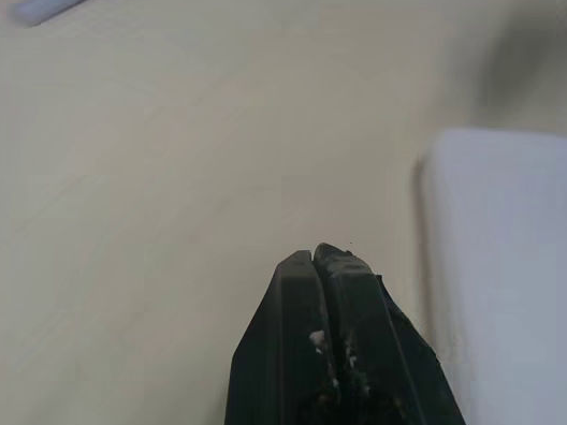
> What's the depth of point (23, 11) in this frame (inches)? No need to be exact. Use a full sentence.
Point (23, 11) sits 14 inches from the camera.
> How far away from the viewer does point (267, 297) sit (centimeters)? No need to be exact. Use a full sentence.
Seen from the camera, point (267, 297) lies at a depth of 7 centimeters.
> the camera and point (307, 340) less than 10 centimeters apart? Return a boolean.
True
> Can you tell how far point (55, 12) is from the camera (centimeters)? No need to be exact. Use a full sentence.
Point (55, 12) is at a depth of 38 centimeters.
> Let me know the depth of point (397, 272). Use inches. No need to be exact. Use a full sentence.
Point (397, 272) appears at a camera distance of 7 inches.
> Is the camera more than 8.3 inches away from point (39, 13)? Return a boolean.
True
